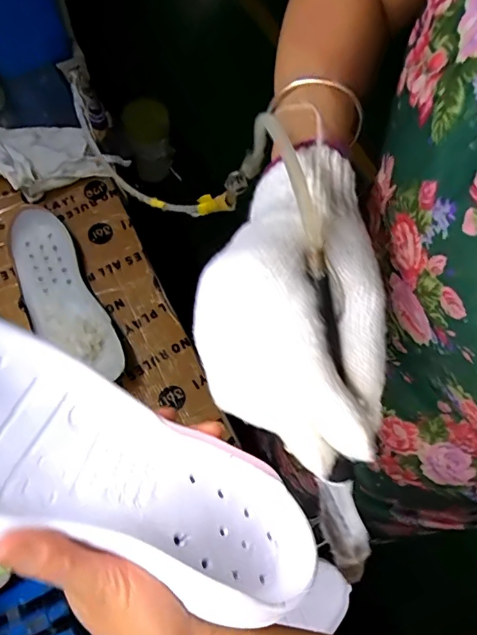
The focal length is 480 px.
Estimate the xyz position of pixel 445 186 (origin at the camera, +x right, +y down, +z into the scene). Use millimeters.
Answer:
(87, -55, 212)

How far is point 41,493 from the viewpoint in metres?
0.204

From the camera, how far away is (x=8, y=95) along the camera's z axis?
73.0cm

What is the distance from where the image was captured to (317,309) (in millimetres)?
198

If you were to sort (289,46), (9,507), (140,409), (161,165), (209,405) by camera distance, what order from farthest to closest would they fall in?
(161,165), (209,405), (289,46), (140,409), (9,507)

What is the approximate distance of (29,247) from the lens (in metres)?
0.624

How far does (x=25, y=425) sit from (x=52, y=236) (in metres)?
0.465

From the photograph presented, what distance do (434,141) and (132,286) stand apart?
1.591 ft

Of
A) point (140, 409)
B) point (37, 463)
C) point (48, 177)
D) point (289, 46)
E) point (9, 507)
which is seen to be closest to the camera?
point (9, 507)

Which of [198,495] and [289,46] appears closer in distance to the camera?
[198,495]

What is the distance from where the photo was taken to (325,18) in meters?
0.317

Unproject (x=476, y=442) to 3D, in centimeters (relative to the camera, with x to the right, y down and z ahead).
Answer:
(16.3, 8.7, 33.0)

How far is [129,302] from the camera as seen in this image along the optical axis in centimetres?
63.3

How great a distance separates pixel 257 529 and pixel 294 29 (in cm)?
31.1

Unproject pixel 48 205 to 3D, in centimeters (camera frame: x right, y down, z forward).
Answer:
(-26.7, -15.5, 67.2)

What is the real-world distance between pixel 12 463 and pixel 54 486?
0.069 feet

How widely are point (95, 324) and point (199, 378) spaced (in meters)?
0.147

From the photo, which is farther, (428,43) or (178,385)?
(178,385)

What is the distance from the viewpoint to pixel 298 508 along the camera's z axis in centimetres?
26.5

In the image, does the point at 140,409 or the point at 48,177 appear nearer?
the point at 140,409

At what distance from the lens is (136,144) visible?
77.7 centimetres

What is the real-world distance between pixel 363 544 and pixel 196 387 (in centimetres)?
38.8

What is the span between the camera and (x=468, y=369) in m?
0.236
